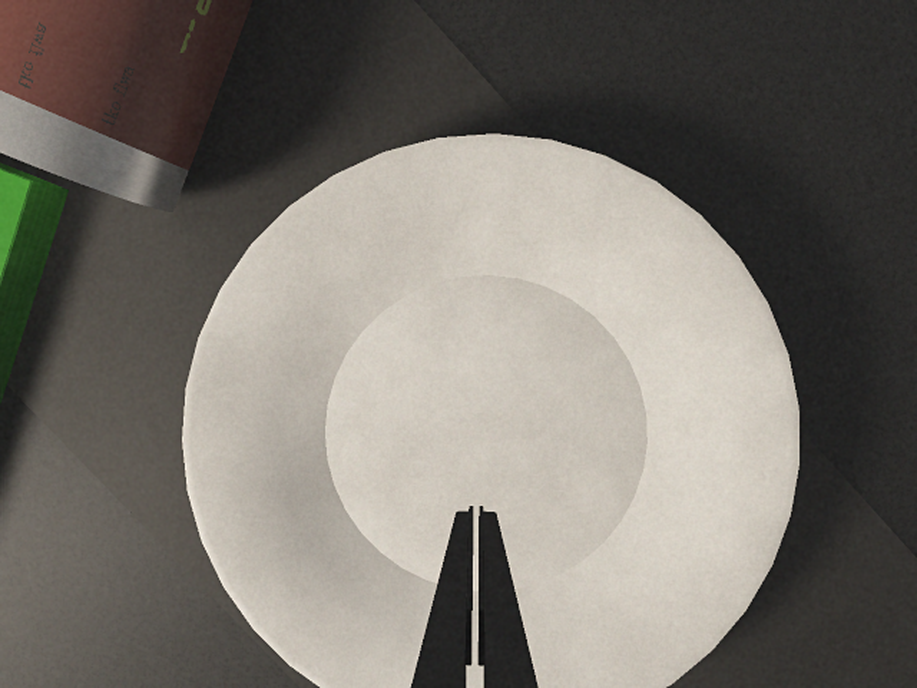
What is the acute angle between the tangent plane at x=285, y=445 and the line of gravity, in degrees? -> 69
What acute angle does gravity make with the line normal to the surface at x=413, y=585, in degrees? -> 21
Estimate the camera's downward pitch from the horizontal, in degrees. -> 84
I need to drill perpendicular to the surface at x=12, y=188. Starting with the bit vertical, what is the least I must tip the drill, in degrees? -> 0
